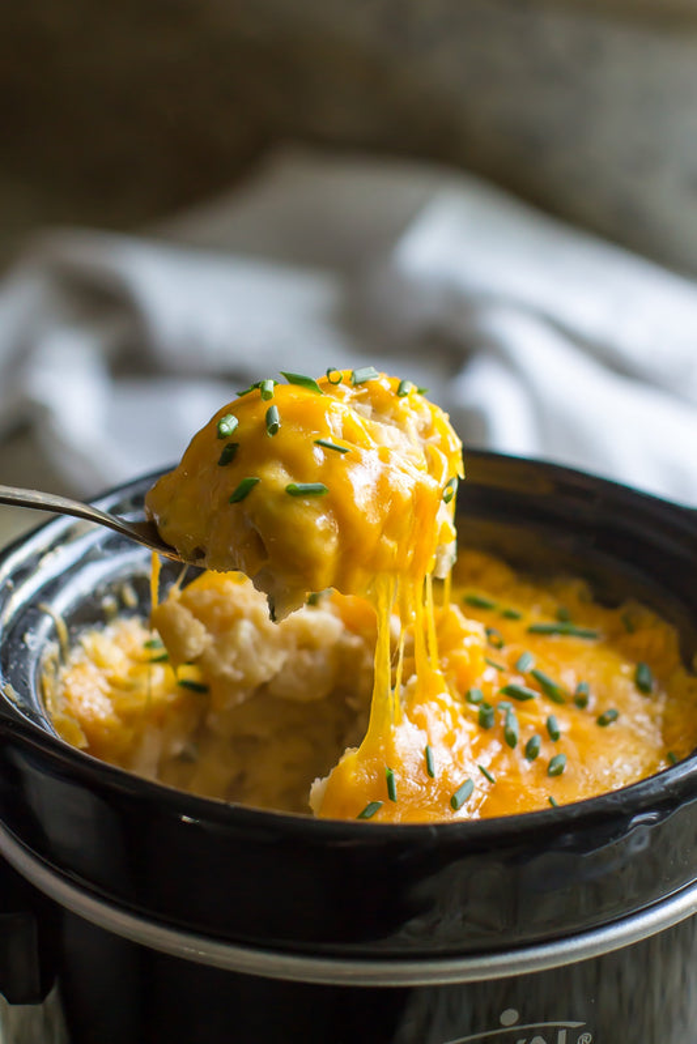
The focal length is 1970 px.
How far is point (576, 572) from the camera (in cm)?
60.9
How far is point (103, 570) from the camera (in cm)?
57.6
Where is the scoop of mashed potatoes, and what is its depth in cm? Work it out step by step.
Position in the image: (317, 488)
Endpoints: (147, 508), (460, 467)
Apparent size = √((460 - 147)² + (508 - 467)²) = 316 px
Actual size ≈ 7.7 cm
Distance from the camera = focal length × actual size / apparent size = 1970 × 7.7 / 316 = 48.0 cm
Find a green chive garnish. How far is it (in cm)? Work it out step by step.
Position in the image: (562, 630)
Endpoints: (528, 627), (598, 633)
Apparent size = √((598 - 528)² + (633 - 627)²) = 70 px
Actual size ≈ 2.1 cm
Distance from the camera = focal length × actual size / apparent size = 1970 × 2.1 / 70 = 59.1 cm
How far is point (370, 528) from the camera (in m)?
0.475
